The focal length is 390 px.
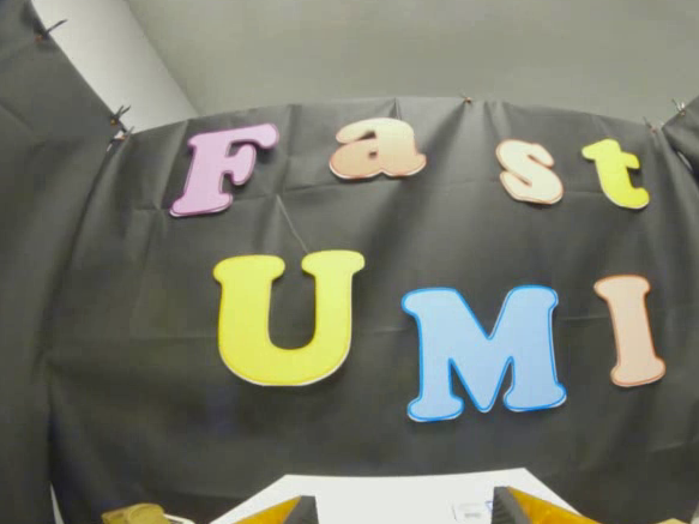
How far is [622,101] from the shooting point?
1.91 m

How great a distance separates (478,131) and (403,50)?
1431 mm

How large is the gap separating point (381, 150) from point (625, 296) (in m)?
0.83

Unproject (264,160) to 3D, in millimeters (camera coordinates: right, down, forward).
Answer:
(-264, -360, 1123)

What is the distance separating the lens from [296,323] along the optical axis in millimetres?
842

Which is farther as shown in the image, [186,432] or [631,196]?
[631,196]

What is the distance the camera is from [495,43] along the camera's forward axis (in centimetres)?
189.2

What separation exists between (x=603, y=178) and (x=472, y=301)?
701mm

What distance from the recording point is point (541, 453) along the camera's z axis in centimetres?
64.2

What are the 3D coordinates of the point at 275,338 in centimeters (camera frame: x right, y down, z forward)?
(-16.9, 18.9, 82.8)

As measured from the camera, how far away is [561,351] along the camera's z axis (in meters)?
0.75

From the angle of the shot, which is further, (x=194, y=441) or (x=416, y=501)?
(x=194, y=441)

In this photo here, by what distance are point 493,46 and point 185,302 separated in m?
2.32

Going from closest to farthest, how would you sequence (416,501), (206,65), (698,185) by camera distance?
(416,501), (698,185), (206,65)

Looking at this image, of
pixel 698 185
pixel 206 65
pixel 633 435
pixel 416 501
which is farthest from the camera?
pixel 206 65

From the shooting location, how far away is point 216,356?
79.9 centimetres

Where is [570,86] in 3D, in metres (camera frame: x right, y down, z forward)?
(1.361, -1.399, 1.980)

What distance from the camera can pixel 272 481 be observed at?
667 mm

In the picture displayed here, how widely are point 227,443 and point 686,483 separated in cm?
110.7

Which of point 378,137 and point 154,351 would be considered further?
point 378,137

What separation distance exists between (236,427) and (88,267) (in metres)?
0.66

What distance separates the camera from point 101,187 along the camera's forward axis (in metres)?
1.05

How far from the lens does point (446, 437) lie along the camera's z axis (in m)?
0.69
